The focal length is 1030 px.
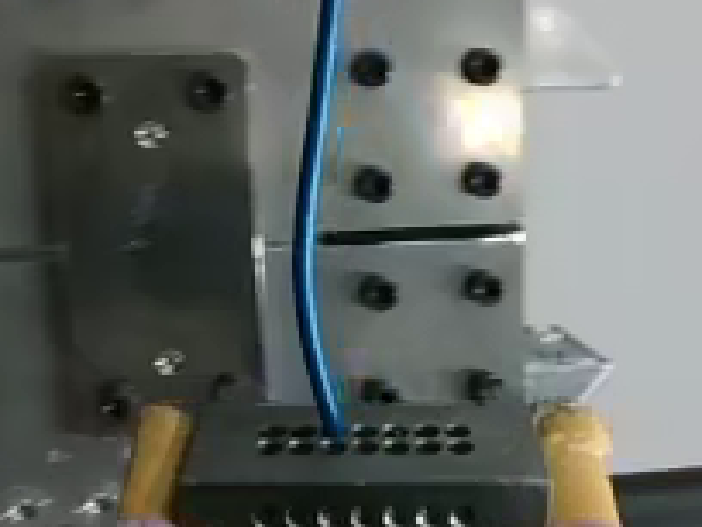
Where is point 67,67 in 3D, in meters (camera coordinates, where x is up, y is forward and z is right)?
(0.048, 0.257, -0.070)

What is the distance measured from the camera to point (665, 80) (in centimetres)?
32.3

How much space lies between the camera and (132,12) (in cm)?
26.1

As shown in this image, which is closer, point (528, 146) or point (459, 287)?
point (459, 287)

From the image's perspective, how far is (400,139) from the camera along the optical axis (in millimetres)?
278

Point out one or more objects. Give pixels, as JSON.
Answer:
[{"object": "black multi-hole connector", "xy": [363, 463]}]

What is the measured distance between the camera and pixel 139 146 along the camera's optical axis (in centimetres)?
26.2

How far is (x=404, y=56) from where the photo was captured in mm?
274

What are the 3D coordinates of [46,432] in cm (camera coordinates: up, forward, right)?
(-4.5, 27.5, -8.1)

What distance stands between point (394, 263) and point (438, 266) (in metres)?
0.013

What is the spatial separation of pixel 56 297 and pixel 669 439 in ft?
0.681

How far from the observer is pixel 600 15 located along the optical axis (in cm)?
31.7

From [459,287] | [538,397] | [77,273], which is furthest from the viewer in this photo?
[538,397]

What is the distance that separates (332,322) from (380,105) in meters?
0.060

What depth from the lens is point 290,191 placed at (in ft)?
0.904

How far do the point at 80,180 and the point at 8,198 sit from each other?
0.063ft

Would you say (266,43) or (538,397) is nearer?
(266,43)

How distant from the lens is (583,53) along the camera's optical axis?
298 millimetres
